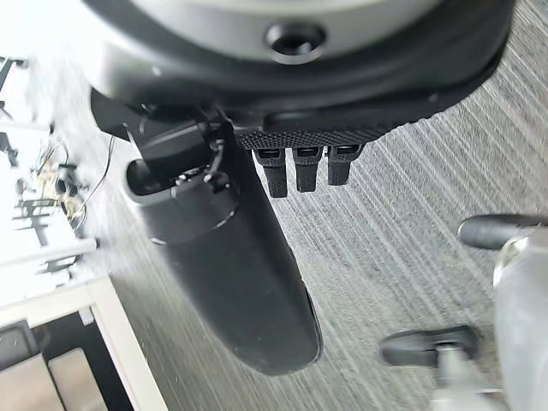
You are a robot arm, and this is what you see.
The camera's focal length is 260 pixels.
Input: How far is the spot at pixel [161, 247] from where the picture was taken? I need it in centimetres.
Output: The distance from the camera to the spot at pixel [161, 247] is 6.7 centimetres.
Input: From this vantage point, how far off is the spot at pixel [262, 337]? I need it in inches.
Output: From the lens, the spot at pixel [262, 337] is about 3.5 inches away.
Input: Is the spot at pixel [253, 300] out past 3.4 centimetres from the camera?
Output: Yep.
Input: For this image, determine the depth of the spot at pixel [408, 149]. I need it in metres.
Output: The spot at pixel [408, 149] is at a depth of 0.535 metres.
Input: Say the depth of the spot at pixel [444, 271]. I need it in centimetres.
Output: The depth of the spot at pixel [444, 271] is 52.5 centimetres.
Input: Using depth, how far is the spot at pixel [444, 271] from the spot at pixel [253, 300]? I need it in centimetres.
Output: Going straight from the spot at pixel [444, 271] to the spot at pixel [253, 300] covers 57.5 centimetres.
